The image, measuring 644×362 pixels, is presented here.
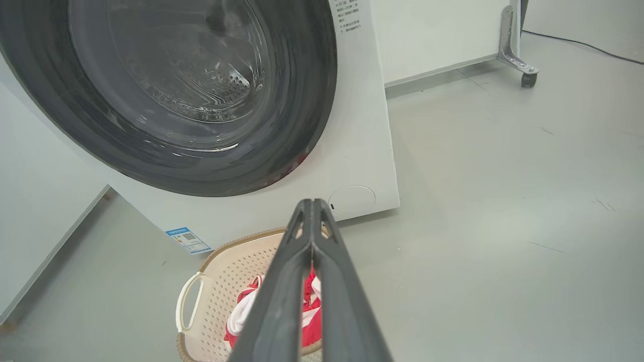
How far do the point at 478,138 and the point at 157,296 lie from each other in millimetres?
1048

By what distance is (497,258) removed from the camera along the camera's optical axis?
1.536 ft

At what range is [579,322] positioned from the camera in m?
0.36

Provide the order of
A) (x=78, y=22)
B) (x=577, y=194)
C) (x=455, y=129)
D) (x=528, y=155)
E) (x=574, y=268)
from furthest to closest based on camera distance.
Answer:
(x=455, y=129)
(x=528, y=155)
(x=577, y=194)
(x=574, y=268)
(x=78, y=22)

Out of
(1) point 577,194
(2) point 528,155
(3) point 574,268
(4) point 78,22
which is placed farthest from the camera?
(2) point 528,155

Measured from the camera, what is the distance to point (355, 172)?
51.3cm

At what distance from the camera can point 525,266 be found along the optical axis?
44.2 cm

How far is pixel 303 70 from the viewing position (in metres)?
0.36

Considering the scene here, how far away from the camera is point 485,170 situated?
0.63 metres

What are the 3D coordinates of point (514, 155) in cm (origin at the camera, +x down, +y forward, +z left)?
(-11.9, 64.0, -50.7)

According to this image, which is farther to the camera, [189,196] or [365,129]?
[189,196]

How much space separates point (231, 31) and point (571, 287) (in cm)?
69.5

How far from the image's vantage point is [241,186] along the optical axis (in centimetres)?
49.0

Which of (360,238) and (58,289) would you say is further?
(58,289)

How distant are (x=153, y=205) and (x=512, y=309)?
0.76 meters

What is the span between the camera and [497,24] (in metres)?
0.85

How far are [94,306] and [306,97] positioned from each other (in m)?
0.91

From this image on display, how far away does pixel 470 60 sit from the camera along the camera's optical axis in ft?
3.05

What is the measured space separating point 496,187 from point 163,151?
74.4 cm

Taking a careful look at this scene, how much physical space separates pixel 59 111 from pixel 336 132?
0.47m

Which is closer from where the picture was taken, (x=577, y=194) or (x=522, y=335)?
(x=522, y=335)

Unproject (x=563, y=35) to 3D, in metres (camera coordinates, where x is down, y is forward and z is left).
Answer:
(-0.723, 1.004, -1.052)

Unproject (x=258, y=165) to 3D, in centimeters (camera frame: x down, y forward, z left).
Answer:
(-6.6, 46.2, 12.3)
